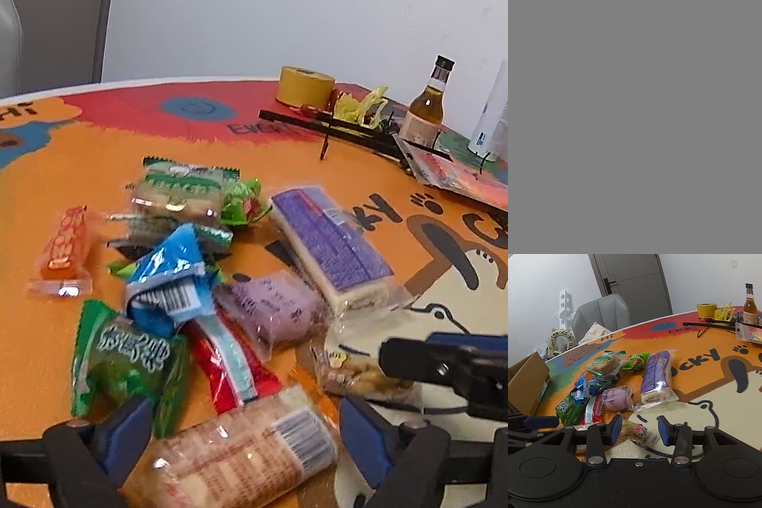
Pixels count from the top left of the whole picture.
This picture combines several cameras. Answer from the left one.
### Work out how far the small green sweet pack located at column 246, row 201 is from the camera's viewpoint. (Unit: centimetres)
~30.7 cm

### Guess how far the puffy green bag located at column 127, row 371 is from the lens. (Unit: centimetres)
~16.6 cm

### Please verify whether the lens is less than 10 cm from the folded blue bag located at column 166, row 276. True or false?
False

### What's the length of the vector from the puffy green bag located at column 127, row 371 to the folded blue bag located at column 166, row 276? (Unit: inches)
~1.9 in

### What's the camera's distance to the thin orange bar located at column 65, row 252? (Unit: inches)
~9.1 in

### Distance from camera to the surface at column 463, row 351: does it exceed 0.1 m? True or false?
True

